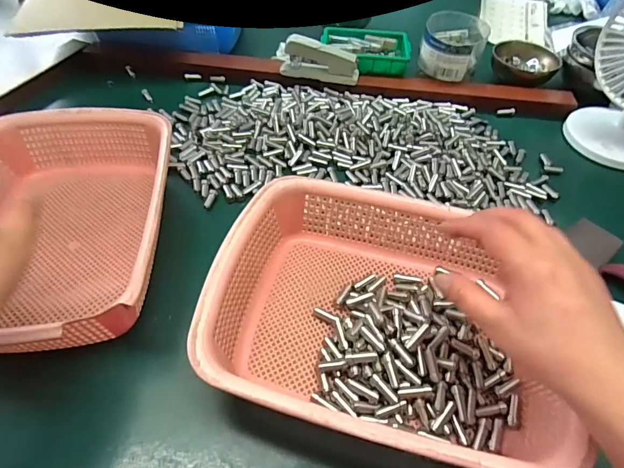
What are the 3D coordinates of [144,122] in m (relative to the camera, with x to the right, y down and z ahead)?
(-0.194, -0.129, 0.467)

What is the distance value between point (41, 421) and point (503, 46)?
2.571 feet

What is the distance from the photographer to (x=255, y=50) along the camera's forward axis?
30.83 inches

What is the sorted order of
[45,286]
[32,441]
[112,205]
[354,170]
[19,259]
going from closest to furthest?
[19,259] → [32,441] → [45,286] → [112,205] → [354,170]

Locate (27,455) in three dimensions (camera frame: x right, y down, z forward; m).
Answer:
(-0.215, 0.167, 0.304)

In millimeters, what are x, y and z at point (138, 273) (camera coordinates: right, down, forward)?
(-143, 32, 333)

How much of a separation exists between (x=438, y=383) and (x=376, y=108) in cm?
41.2

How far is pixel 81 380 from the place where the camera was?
347 mm

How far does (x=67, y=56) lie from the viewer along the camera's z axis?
2.154 ft

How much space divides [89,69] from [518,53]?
702 millimetres

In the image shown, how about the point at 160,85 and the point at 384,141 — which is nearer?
the point at 384,141

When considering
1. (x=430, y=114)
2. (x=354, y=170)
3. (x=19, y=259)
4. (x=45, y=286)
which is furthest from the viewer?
(x=430, y=114)

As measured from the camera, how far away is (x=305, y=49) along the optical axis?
23.83 inches

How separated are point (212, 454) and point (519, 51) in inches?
28.92

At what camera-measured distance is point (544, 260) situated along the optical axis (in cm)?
23.8

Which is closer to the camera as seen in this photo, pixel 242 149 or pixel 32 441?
pixel 32 441

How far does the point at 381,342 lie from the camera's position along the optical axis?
34.8 centimetres

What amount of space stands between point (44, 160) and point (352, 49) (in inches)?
17.92

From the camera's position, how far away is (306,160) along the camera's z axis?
53.0 cm

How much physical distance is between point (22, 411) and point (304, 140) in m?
0.410

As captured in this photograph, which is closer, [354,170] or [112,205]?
[112,205]

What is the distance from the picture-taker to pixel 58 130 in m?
0.469

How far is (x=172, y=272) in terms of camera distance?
42.4 cm
